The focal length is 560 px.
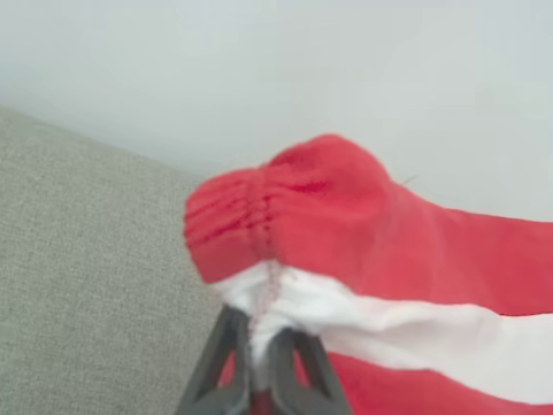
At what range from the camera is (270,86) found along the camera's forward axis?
48.3cm

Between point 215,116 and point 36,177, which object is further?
point 215,116

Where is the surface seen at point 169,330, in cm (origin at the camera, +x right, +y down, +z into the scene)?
(-4.9, 5.6, 24.9)

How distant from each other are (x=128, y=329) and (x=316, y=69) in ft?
1.01

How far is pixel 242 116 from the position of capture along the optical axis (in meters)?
0.49

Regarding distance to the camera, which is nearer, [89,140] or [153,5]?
[89,140]

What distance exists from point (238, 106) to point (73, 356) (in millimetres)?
312

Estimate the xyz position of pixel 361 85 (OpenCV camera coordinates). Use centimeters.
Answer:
(7.1, -10.0, 49.2)

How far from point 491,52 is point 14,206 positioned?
15.61 inches

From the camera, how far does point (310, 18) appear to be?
457 mm

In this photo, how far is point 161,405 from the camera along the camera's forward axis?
0.21 meters

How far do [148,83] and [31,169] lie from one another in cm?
18.3

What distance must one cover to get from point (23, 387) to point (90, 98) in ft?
1.04

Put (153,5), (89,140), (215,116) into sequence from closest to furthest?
(89,140) → (153,5) → (215,116)

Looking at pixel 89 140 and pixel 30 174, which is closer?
pixel 30 174

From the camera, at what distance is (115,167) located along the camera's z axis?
35.1 centimetres

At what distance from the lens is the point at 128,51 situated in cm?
45.1

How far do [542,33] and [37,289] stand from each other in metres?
0.44

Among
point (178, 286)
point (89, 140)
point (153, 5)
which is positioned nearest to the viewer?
point (178, 286)

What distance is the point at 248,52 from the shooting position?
46.5 centimetres

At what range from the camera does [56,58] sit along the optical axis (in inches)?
17.56

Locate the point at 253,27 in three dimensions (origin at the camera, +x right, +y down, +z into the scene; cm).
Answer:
(-1.8, -13.7, 45.4)

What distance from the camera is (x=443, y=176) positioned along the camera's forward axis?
555mm
